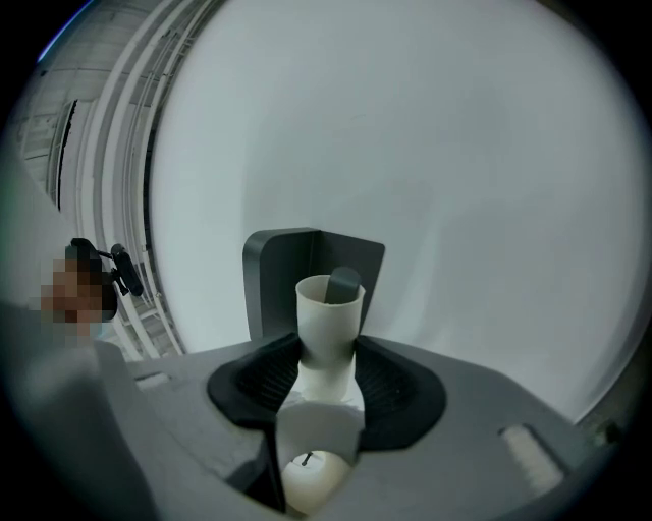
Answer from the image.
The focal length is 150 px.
The estimated depth of the spot at 446,258 from the camera is 15 centimetres.
Of the spot at 262,306 and the spot at 311,252, the camera is closer to the spot at 262,306.
The spot at 414,321 appears at a camera distance of 17 centimetres.
The depth of the spot at 454,314 is 15 centimetres.
The spot at 454,324 sits 15 centimetres from the camera.
The z-distance from the camera to the spot at 331,216 is 19 centimetres.
